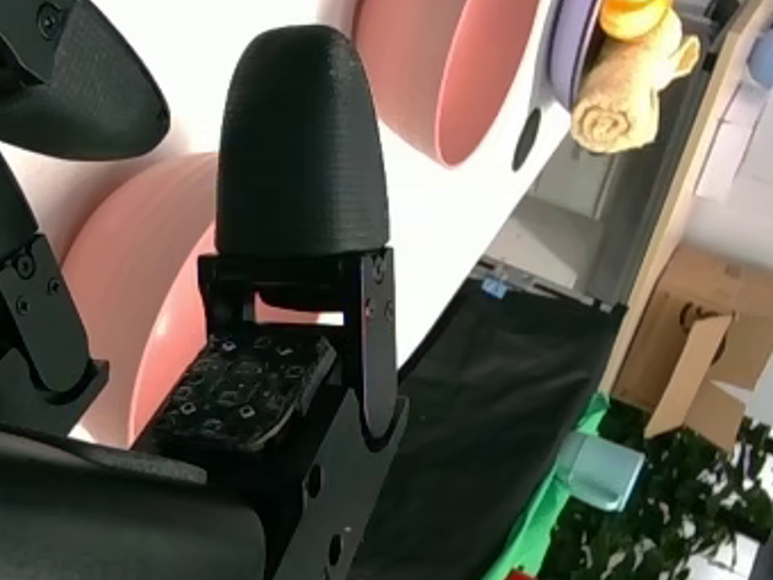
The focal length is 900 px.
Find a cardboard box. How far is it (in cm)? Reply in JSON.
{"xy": [717, 319], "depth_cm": 199.2}
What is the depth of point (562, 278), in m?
1.906
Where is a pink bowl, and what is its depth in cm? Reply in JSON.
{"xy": [449, 3], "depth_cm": 37.3}
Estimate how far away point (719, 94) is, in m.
1.643
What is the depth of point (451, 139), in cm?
44.7
